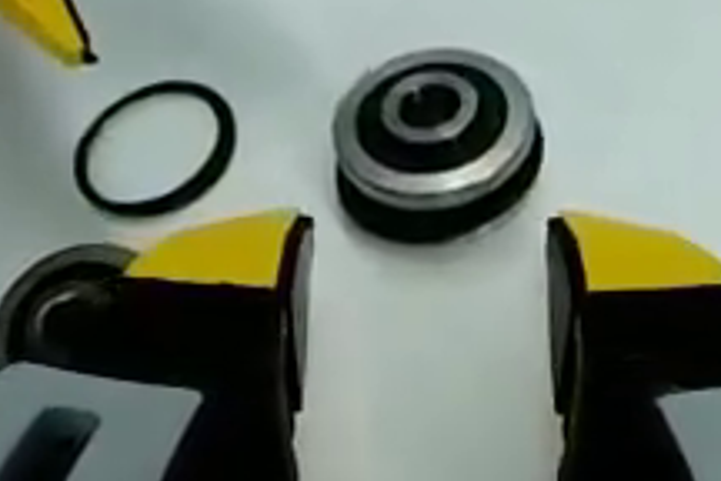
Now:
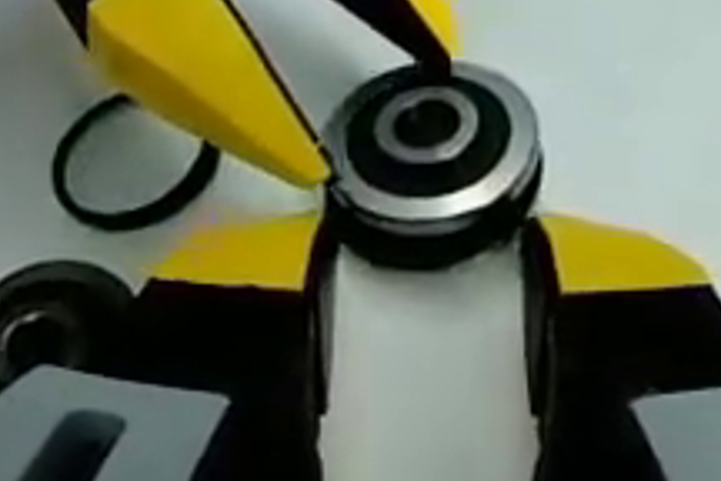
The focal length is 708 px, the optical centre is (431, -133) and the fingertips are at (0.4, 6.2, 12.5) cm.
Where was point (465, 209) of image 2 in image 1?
[466, 184]
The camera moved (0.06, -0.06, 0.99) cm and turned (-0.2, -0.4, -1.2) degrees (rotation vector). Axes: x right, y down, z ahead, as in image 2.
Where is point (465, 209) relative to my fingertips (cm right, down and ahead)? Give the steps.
Same point in image 1: (466, 184)
Lens distortion: too large to triangulate
Estimated depth ≈ 11.2 cm
Right of the camera ≈ 0.6 cm
Down from the camera ≈ 5.9 cm
From the fingertips = (right, down, depth) - fingertips = (0.6, 5.9, 11.2) - (0.4, 6.2, 12.5) = (0.2, -0.3, -1.3) cm
Is that point where the fingertips would close? yes
